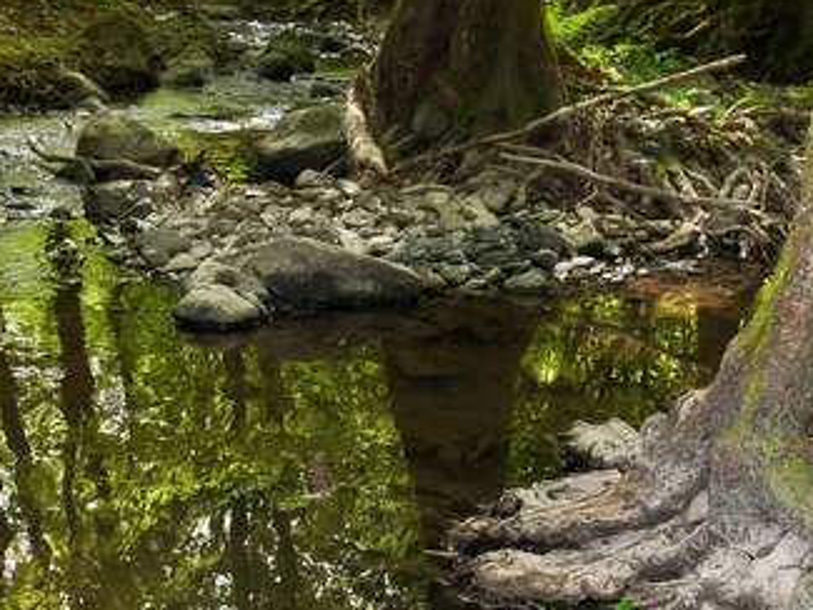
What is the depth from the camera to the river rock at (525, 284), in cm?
904.7
